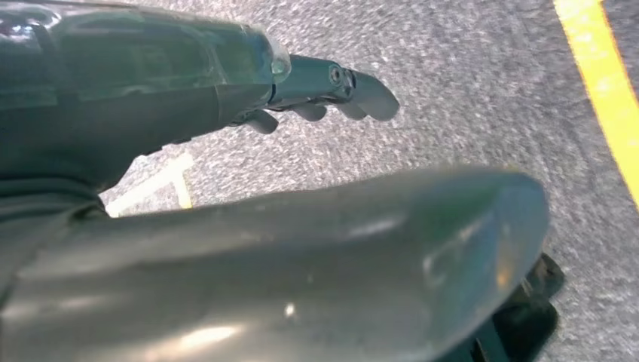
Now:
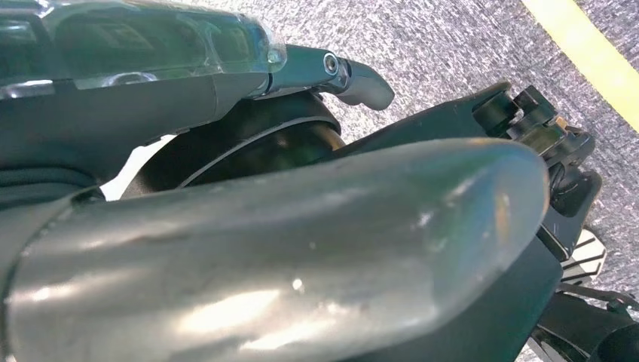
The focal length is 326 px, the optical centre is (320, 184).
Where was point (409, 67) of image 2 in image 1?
[437, 70]
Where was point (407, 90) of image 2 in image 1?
[428, 91]
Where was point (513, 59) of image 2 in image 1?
[541, 91]
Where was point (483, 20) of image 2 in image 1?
[524, 43]
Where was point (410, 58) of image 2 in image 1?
[440, 61]
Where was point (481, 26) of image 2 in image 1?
[520, 49]
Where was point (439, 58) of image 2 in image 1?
[469, 69]
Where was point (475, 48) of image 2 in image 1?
[507, 70]
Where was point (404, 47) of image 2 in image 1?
[438, 48]
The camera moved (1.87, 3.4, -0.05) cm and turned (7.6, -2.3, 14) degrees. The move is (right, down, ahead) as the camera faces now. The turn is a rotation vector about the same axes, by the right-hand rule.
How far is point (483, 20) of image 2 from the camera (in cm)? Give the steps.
Match in image 1: (524, 43)
Lens distortion: small
With the camera's turn undone = (524, 43) rotated by (-7.6, 2.3, -14) degrees = (496, 45)
Disparity in y = 45 − 20 = 25 px
Pixels from centre = 45 − 184 = -139 px
Depth = (focal length × move down − pixels from centre × move ahead) / disparity = (326 × 3.4 − (-139) × (-0.05)) / 25 = (1108.4 − 6.95) / 25 = 1101.45 / 25 = 44.1 cm
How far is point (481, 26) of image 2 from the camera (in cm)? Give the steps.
Match in image 1: (520, 49)
Lens distortion: small
With the camera's turn undone = (520, 49) rotated by (-7.6, 2.3, -14) degrees = (494, 51)
Disparity in y = 51 − 26 = 25 px
Pixels from centre = 51 − 184 = -133 px
Depth = (focal length × move down − pixels from centre × move ahead) / disparity = (326 × 3.4 − (-133) × (-0.05)) / 25 = (1108.4 − 6.65) / 25 = 1101.75 / 25 = 44.1 cm
